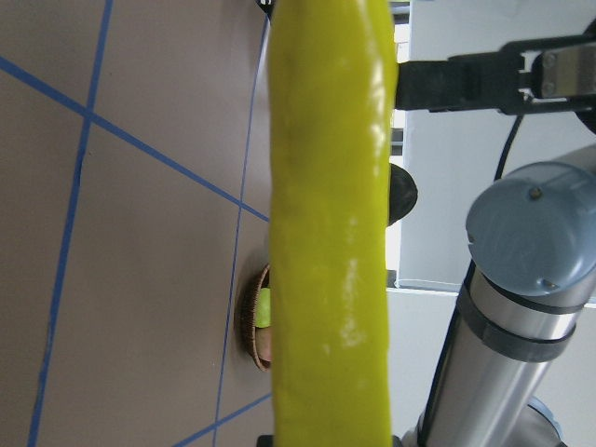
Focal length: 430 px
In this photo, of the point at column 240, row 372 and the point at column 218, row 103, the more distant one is the point at column 240, row 372.
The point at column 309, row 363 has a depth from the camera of 14 centimeters.
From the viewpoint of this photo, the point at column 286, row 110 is 13 centimeters away.
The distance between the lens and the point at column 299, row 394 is 14 centimeters.
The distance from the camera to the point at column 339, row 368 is 13 centimeters.
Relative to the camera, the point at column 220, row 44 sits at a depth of 72 centimeters.
